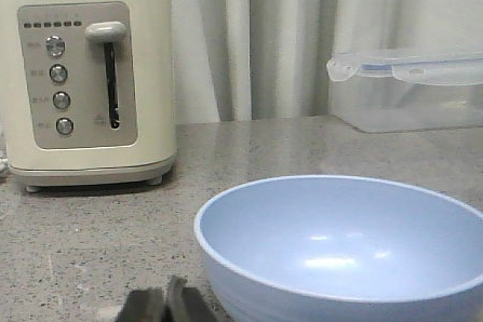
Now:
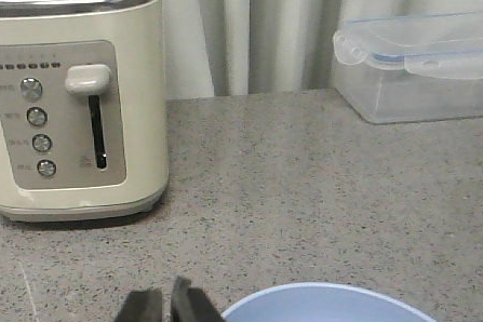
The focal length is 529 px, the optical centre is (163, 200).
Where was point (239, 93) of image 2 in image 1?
[243, 119]
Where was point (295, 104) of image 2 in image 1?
[295, 124]
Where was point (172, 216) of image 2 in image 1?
[180, 189]
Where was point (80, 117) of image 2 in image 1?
[97, 74]
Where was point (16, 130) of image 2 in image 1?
[39, 87]
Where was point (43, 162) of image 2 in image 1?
[62, 120]
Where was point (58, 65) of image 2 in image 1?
[80, 23]
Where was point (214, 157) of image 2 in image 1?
[220, 154]
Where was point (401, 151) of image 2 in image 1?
[396, 147]
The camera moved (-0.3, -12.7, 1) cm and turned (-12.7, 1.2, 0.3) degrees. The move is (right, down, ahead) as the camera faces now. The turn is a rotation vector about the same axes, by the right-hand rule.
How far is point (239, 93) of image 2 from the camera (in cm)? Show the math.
Match in image 1: (243, 119)
Lens distortion: small
Without the rotation = (243, 119) rotated by (12.7, -1.2, -0.3) degrees = (235, -7)
Shift in y = -7 - 93 = -100 px
Pixels from centre = -7 - 200 = -207 px
Depth = (focal length × move down - pixels from centre × move ahead) / shift = (529 × (-12.7) - (-207) × 1) / (-100) = (-6718.3 - (-207)) / (-100) = -6511.3 / (-100) = 65.1 cm
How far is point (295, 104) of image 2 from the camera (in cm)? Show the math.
Match in image 1: (295, 124)
Lens distortion: small
Without the rotation = (295, 124) rotated by (12.7, -1.2, -0.3) degrees = (290, -2)
Shift in y = -2 - 104 = -106 px
Pixels from centre = -2 - 200 = -202 px
Depth = (focal length × move down - pixels from centre × move ahead) / shift = (529 × (-12.7) - (-202) × 1) / (-106) = (-6718.3 - (-202)) / (-106) = -6516.3 / (-106) = 61.5 cm
